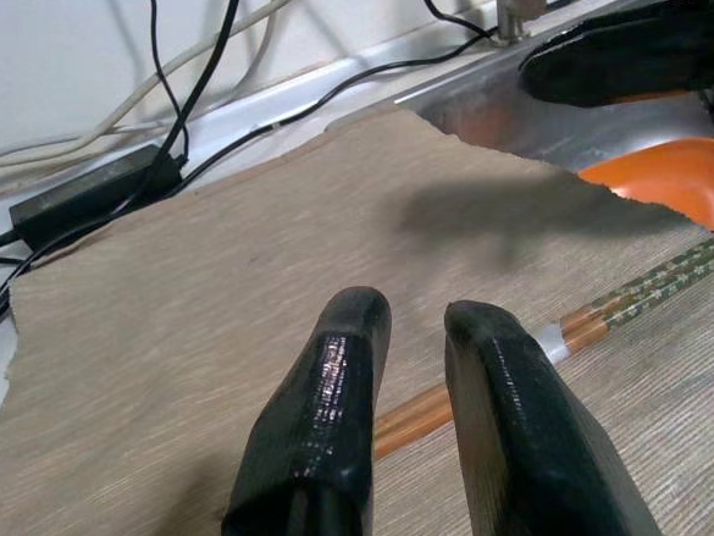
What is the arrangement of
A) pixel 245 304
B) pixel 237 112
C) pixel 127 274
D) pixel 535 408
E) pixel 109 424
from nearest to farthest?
pixel 535 408 → pixel 109 424 → pixel 245 304 → pixel 127 274 → pixel 237 112

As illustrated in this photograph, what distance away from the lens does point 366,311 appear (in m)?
0.092

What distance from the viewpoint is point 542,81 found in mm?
212

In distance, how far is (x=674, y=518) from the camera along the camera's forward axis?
5.12 inches

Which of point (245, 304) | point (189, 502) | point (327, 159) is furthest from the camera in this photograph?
point (327, 159)

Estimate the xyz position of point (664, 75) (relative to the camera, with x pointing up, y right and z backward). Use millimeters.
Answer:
(76, 120, -189)

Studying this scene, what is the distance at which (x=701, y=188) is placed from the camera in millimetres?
435

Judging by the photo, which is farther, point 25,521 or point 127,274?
point 127,274

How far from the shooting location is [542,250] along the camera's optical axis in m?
0.231

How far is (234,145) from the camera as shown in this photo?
1.418ft

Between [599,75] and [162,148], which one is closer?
[599,75]

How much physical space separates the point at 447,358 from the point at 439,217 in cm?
18.0

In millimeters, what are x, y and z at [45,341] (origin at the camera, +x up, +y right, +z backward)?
(-41, -173, -276)

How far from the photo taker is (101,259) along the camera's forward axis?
325 millimetres

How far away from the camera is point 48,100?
0.402 m

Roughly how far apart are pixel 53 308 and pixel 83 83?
211 mm

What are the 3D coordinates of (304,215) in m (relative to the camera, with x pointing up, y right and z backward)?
(0.033, -0.033, -0.314)

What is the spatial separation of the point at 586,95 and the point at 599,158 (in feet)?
1.397

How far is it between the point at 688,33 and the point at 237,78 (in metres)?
0.378

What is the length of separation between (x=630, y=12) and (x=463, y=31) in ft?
1.239

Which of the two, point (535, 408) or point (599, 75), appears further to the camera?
point (599, 75)

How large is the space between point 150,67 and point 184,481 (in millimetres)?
364

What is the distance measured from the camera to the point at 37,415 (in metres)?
0.233
